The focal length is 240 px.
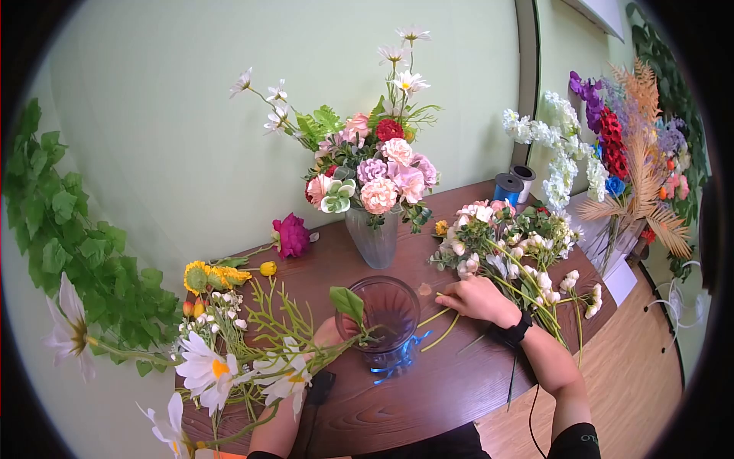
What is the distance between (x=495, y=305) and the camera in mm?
343

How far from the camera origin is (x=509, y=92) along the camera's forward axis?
516mm

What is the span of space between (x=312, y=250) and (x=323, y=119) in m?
0.375

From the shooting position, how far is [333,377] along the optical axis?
37.1cm

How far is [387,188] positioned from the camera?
0.274m

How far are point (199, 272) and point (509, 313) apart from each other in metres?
0.739

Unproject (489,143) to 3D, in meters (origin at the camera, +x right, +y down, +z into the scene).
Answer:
(0.422, -0.292, 0.637)

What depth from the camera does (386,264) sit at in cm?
52.3

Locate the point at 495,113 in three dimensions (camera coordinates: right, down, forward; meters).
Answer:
(0.418, -0.369, 0.562)

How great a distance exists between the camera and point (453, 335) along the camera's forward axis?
0.400 m

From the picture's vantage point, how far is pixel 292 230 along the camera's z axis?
0.607 m

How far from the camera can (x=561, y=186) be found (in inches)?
18.62

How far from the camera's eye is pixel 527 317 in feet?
1.008

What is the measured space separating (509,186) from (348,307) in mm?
555

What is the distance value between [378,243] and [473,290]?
0.205 metres

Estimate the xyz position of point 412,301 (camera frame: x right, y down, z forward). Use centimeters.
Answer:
(6.3, 8.2, 26.7)

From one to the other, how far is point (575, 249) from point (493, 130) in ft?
1.453
